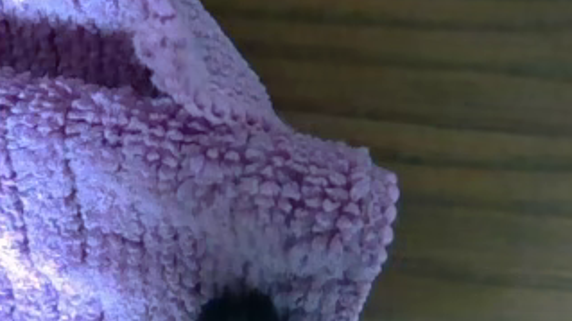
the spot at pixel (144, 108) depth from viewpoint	8.3 cm.
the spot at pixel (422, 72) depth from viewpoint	9.0 cm.
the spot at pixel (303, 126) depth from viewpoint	9.3 cm.
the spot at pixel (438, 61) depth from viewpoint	8.9 cm.
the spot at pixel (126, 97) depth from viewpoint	8.4 cm.
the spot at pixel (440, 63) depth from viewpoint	9.0 cm.
